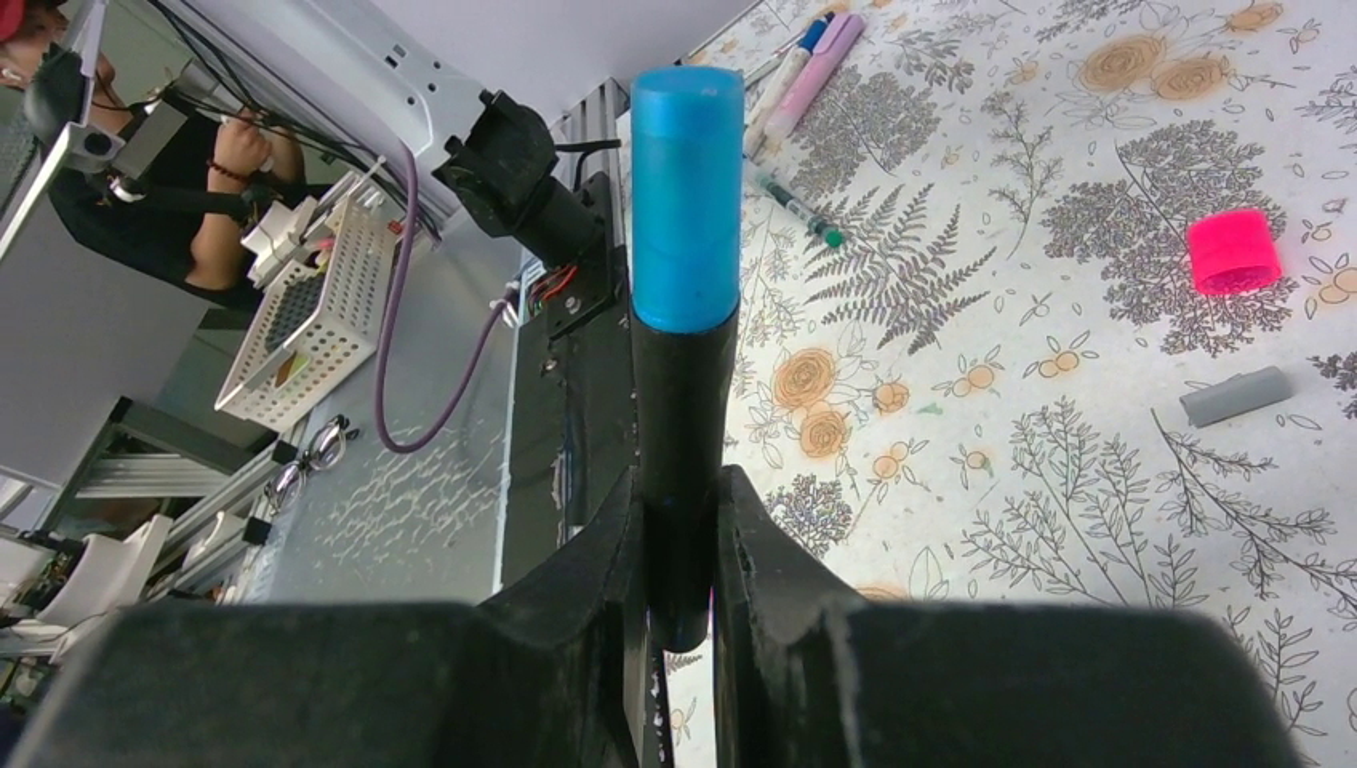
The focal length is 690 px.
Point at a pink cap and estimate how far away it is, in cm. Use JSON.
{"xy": [1236, 264], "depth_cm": 26.4}
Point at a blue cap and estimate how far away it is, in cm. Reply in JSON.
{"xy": [685, 96], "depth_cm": 8.3}
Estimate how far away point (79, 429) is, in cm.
191.0
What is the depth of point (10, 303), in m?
1.836
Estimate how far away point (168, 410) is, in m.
2.132
